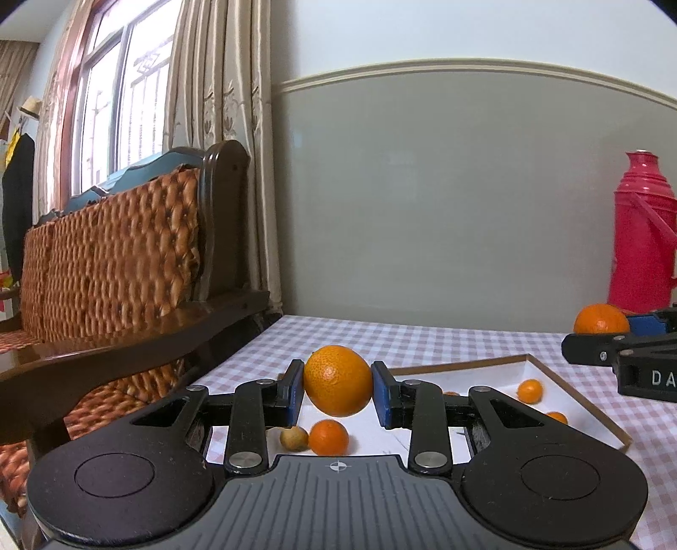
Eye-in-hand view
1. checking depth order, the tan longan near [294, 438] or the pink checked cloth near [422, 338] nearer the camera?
the tan longan
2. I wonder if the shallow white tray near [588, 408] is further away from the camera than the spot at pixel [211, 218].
no
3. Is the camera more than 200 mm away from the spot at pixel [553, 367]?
yes
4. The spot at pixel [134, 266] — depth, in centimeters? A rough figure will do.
61 cm
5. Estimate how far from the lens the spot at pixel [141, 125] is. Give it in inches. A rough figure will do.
43 in
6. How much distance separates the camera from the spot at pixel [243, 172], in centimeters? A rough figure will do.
62 cm
